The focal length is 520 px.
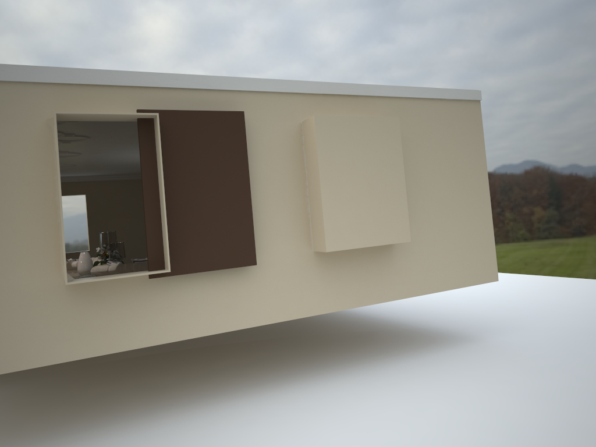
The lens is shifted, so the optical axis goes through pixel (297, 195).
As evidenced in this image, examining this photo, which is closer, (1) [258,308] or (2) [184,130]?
(2) [184,130]

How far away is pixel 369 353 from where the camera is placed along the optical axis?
6311mm

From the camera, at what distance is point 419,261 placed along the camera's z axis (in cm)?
592

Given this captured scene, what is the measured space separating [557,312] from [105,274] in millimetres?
6451

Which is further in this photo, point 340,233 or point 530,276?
point 530,276

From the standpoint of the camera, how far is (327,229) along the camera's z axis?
5083 mm

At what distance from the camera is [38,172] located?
422 centimetres

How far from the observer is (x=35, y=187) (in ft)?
13.8

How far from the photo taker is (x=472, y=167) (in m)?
6.40

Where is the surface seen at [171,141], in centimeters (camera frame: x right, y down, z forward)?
(-113, -48, 460)

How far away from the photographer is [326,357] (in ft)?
20.7

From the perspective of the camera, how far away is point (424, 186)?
603 cm

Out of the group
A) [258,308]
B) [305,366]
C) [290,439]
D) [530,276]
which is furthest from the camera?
[530,276]

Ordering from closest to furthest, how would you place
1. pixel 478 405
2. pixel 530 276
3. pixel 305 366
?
pixel 478 405
pixel 305 366
pixel 530 276

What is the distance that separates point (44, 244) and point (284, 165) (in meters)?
2.29

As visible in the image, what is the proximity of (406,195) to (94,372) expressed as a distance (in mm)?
4470

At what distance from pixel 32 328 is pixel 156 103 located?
7.07 ft

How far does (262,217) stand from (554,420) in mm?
2985

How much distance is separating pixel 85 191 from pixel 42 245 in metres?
8.59

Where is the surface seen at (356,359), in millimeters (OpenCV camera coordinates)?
(688, 1930, 6061)

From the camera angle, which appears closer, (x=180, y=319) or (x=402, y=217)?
(x=180, y=319)

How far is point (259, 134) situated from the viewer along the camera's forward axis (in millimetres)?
5137

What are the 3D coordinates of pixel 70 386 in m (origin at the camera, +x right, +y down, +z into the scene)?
(-2.64, 2.22, 5.98)
